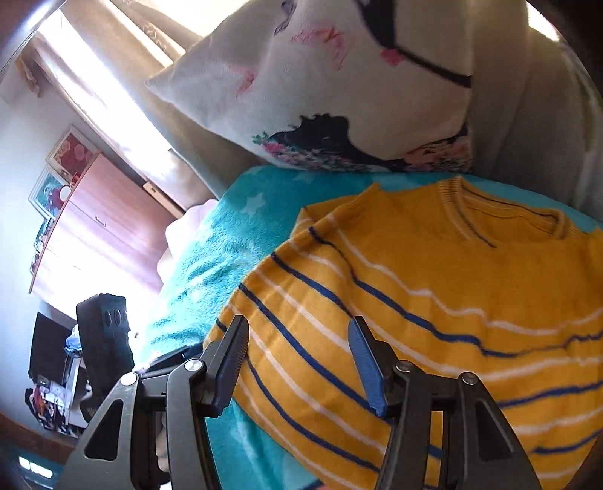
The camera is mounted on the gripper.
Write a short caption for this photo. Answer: Black gripper jaws in front of a striped yellow sweater on a soft blue blanket.
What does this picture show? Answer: A robot's grippers reach toward a mustard-yellow striped sweater lying on a turquoise blanket, with a printed pillow behind it and a room in the background.
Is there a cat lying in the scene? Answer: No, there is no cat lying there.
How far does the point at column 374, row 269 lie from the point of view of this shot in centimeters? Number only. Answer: 20.2
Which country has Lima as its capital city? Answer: Peru
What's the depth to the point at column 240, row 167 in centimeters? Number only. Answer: 48.9
